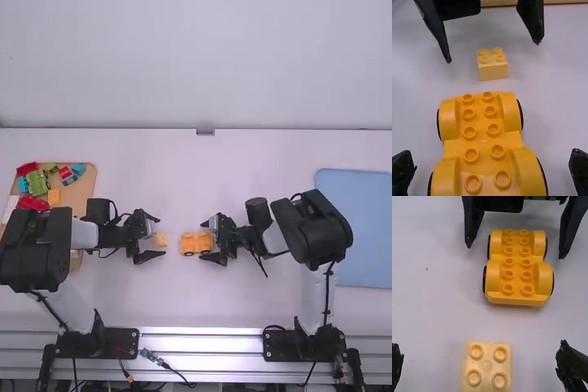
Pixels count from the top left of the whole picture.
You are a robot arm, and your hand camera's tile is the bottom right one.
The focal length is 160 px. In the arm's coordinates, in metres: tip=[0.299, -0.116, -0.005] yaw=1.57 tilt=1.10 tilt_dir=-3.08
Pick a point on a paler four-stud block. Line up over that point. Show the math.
Paler four-stud block: pixel (487, 369)
Where the gripper would land: (480, 359)
Gap right in the picture ≈ 0.005 m
Gap up in the picture ≈ -0.006 m
Picture right, in the arm's axes = (cos(yaw), sin(yaw)) = (cos(1.57), sin(1.57)) = (0.001, 1.000)
Picture up, in the arm's axes = (-sin(yaw), cos(yaw)) = (-1.000, 0.001)
Move = gap right × picture right + gap up × picture up = 0.005 × (0.001, 1.000) + (-0.006) × (-1.000, 0.001) = (0.006, 0.005) m
Goal = tip + move = (0.299, -0.116) + (0.006, 0.005) = (0.305, -0.111) m
Length of the move = √(0.006² + 0.005²) = 0.008 m
Lined up before moving (within 0.02 m)? 0.008 < 0.02, so yes
